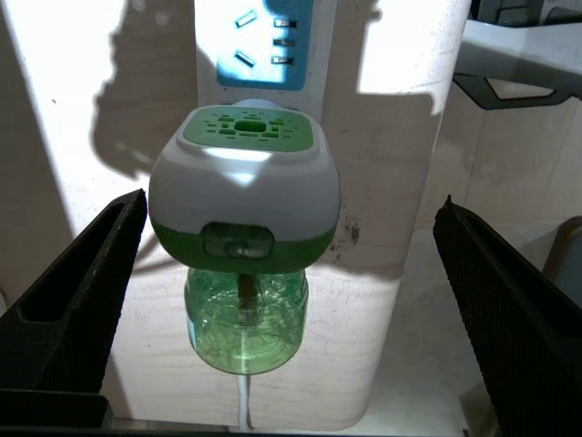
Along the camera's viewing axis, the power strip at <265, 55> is 14.7 cm out.
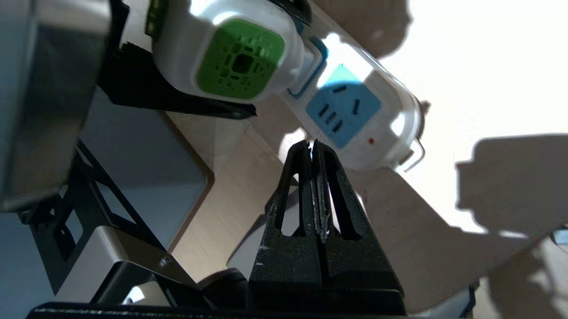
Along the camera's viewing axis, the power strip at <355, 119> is 15.7 cm out.
